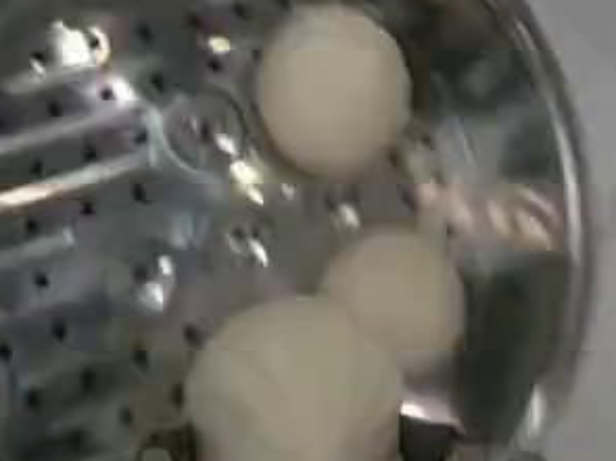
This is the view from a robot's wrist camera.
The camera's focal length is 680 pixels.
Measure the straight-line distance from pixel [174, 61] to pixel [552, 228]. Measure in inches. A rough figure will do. 8 in
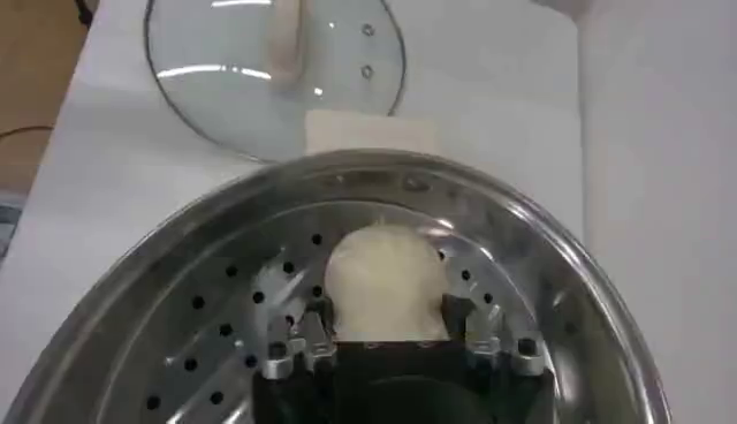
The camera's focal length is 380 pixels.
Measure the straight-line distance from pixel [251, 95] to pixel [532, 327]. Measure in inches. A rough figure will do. 14 in
